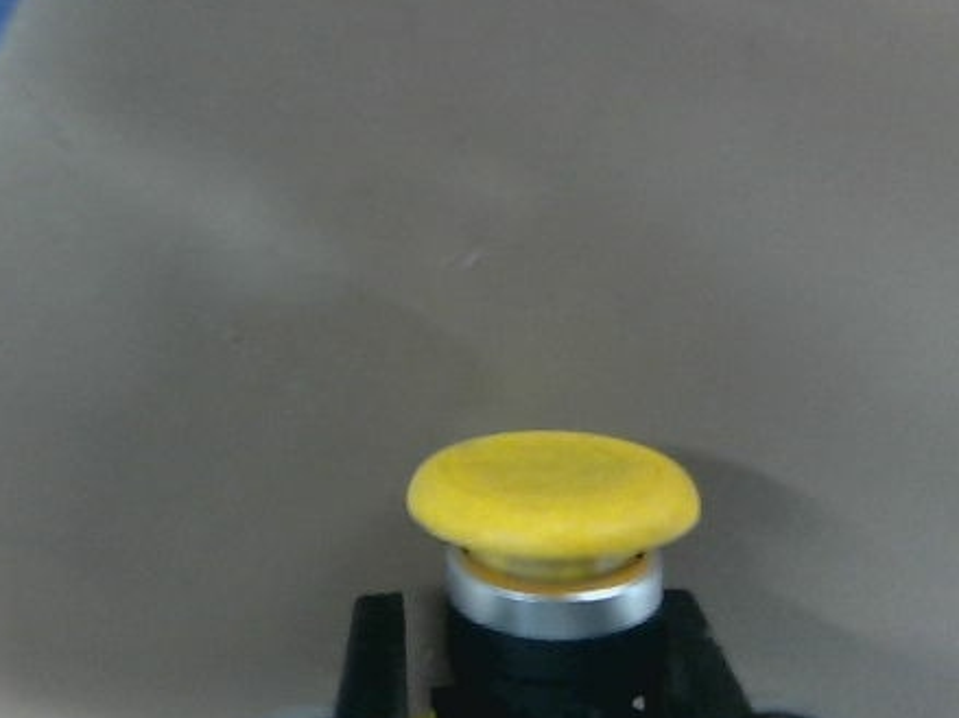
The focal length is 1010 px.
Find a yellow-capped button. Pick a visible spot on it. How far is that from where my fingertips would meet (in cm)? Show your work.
Where the fingertips would meet: at (521, 655), depth ≈ 16.0 cm
Yellow-capped button: at (560, 505), depth ≈ 13.0 cm
Ahead = object depth − fingertip depth = 13.0 − 16.0 = -3.0 cm
Right of the fingertips ≈ 0.3 cm
Down from the fingertips ≈ -3.0 cm
Straight-line distance = √(ahead² + right² + down²) = √((-3.0)² + 0.3² + (-3.0)²) = 4.3 cm
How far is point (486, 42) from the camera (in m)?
0.159
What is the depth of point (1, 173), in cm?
15.3
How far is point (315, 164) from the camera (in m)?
0.158
